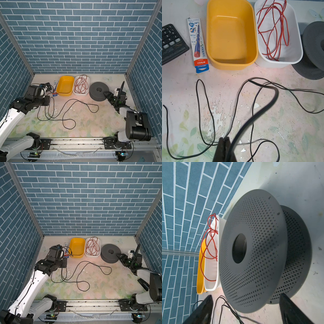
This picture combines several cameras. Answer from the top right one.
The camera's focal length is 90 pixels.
the pencil box at (197, 45) / the calculator at (164, 45) distance - 10.6 cm
range to the pencil box at (197, 45) - 30.9 cm
real distance the spot at pixel (176, 32) to the spot at pixel (172, 127) - 30.3 cm
camera depth of the spot at pixel (293, 127) - 36.2 cm
the spot at pixel (258, 77) vs the spot at pixel (172, 127) farther - The spot at pixel (258, 77)
